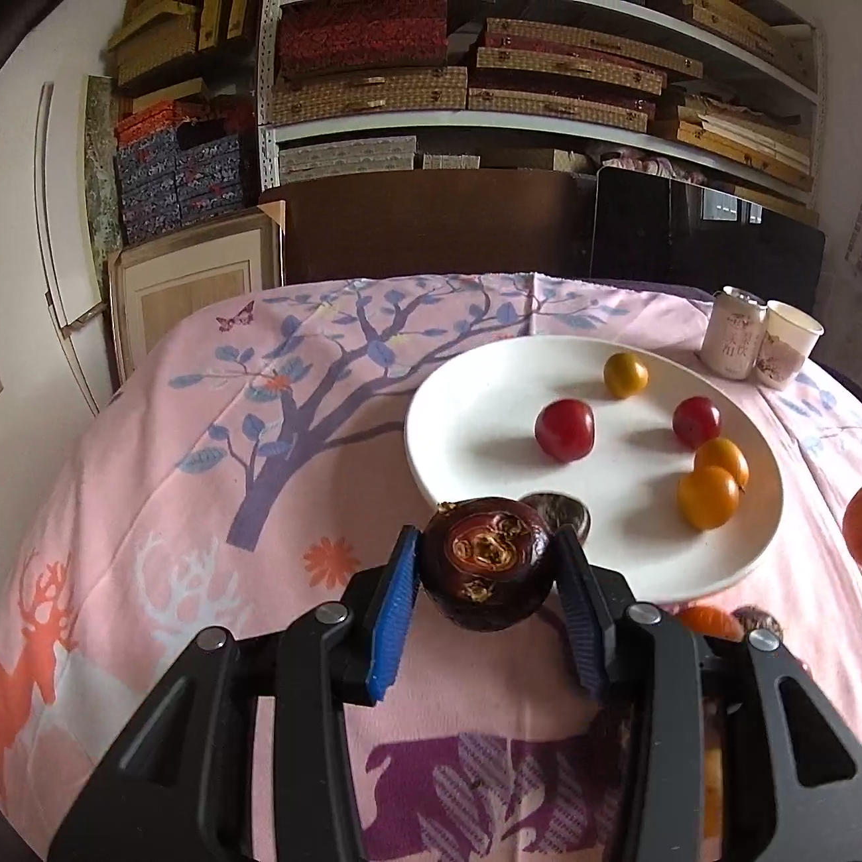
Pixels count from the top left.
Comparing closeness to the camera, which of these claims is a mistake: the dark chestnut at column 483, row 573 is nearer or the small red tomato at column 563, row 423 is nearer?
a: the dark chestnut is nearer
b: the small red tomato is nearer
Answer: b
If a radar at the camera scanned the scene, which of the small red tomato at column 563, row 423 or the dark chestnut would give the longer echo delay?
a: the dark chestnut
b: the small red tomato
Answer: b
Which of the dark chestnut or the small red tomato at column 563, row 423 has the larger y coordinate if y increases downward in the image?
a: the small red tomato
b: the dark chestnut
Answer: b
